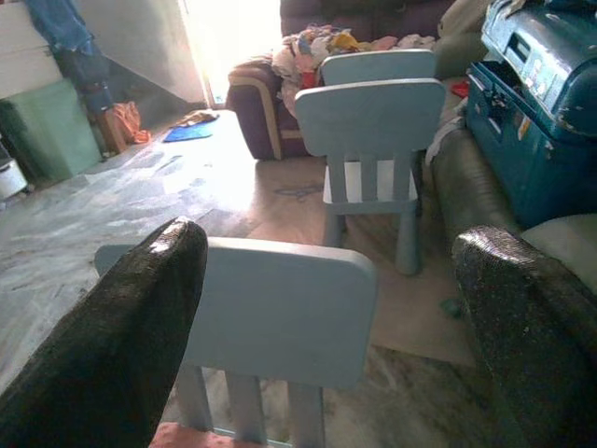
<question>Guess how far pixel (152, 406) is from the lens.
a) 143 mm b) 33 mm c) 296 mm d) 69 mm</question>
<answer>d)</answer>
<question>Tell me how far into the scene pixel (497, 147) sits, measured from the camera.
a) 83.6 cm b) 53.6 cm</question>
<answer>a)</answer>
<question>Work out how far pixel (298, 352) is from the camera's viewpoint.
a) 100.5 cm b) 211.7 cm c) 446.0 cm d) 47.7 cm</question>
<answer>d)</answer>
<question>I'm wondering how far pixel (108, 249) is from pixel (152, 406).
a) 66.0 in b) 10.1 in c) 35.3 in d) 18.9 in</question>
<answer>d)</answer>
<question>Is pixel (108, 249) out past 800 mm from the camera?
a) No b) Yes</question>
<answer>a)</answer>
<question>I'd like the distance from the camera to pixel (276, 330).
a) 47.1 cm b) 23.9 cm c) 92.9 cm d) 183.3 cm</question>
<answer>a)</answer>
